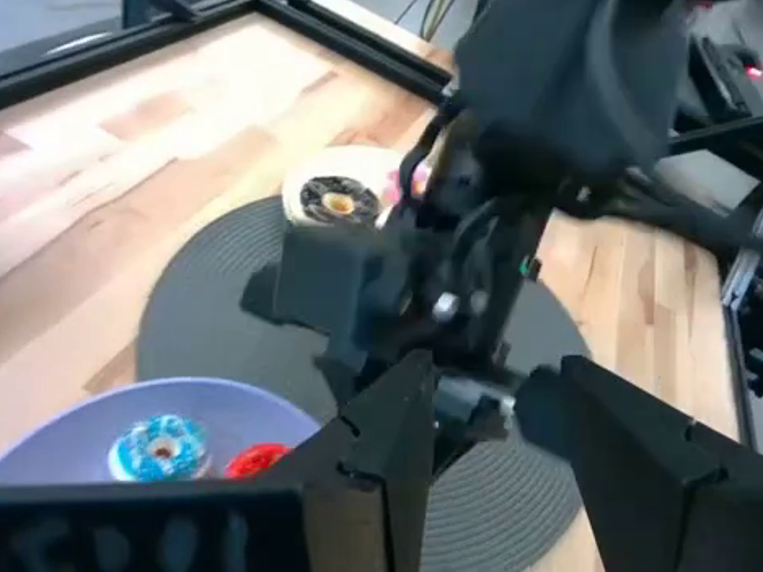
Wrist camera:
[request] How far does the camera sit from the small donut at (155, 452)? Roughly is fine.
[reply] approximately 30 cm
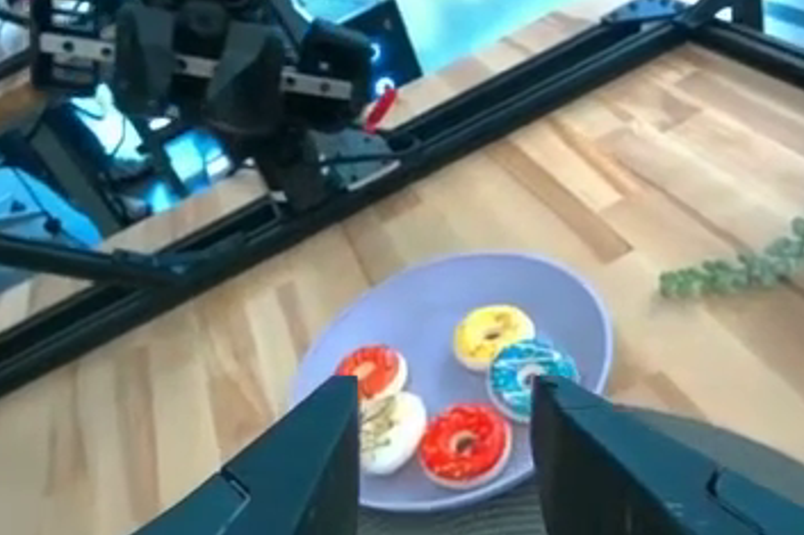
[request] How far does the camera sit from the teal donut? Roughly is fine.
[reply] approximately 41 cm
